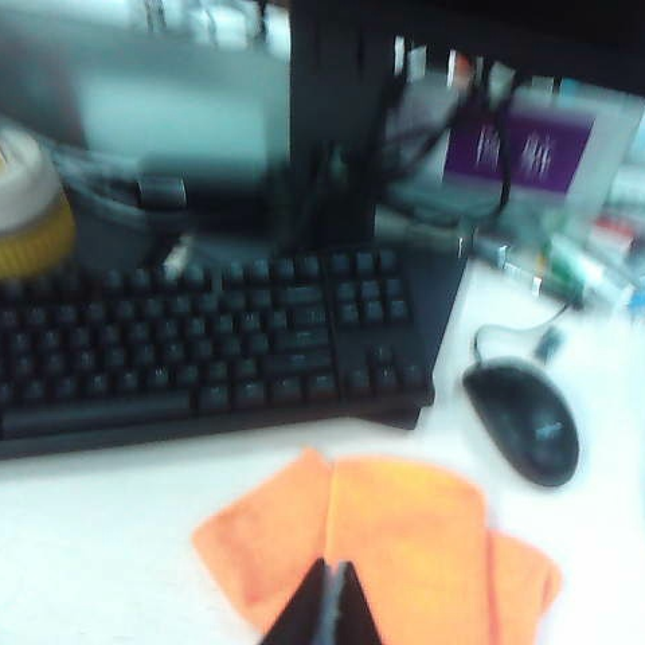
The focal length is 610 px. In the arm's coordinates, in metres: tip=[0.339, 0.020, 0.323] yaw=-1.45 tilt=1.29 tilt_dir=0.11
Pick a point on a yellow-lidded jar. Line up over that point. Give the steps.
Yellow-lidded jar: at (4, 203)
Spot straight below the gripper: below the image
Error right in the image ≈ -0.245 m
Error up in the image ≈ 0.302 m
Image right, in the arm's axes = (cos(yaw), sin(yaw)) = (cos(-1.45), sin(-1.45)) = (0.121, -0.993)
Image up, in the arm's axes = (-sin(yaw), cos(yaw)) = (0.993, 0.121)
Move = error right × image right + error up × image up = -0.245 × (0.121, -0.993) + 0.302 × (0.993, 0.121) = (0.270, 0.280) m
New position = tip + move = (0.339, 0.020) + (0.270, 0.280) = (0.609, 0.300) m
Length of the move = √(0.270² + 0.280²) = 0.389 m
Lined up already (within 0.02 m)? 0.389 ≥ 0.02, so no
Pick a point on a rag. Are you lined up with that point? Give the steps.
Rag: at (395, 536)
Spot straight below the gripper: below the image
Error right in the image ≈ 0.029 m
Error up in the image ≈ 0.134 m
Image right, in the arm's axes = (cos(yaw), sin(yaw)) = (cos(-1.45), sin(-1.45)) = (0.121, -0.993)
Image up, in the arm's axes = (-sin(yaw), cos(yaw)) = (0.993, 0.121)
Move = error right × image right + error up × image up = 0.029 × (0.121, -0.993) + 0.134 × (0.993, 0.121) = (0.137, -0.013) m
New position = tip + move = (0.339, 0.020) + (0.137, -0.013) = (0.476, 0.007) m
Length of the move = √(0.137² + (-0.013)²) = 0.138 m
Lined up (within 0.02 m)? 0.138 ≥ 0.02, so no
